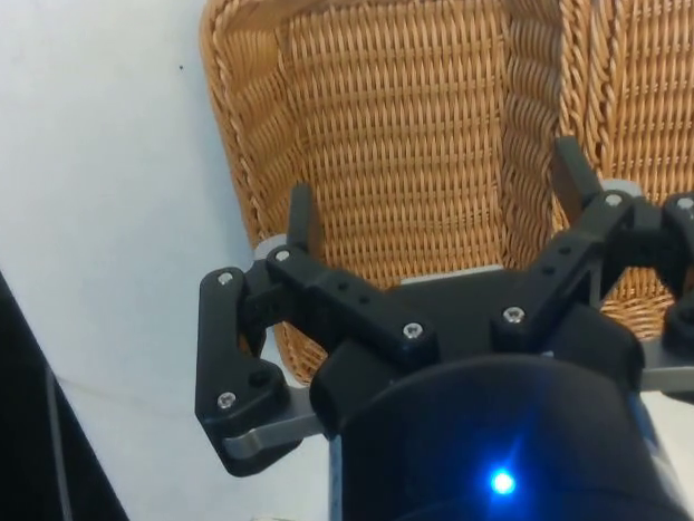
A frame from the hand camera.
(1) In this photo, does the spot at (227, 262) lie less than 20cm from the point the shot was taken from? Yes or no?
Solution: No
